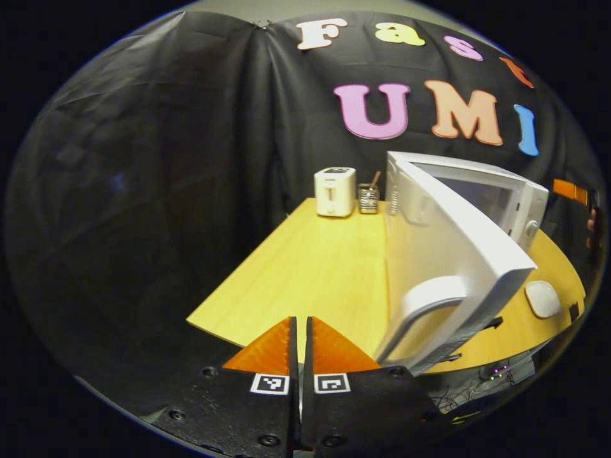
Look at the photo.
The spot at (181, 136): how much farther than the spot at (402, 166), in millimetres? 120 mm
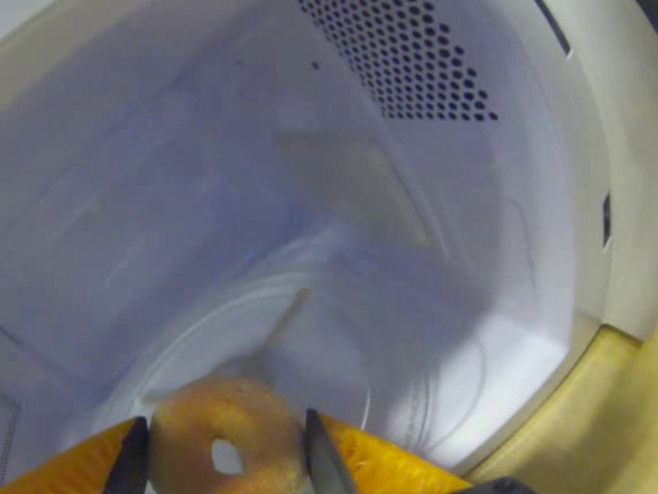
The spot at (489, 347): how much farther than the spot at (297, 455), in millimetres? 33 mm
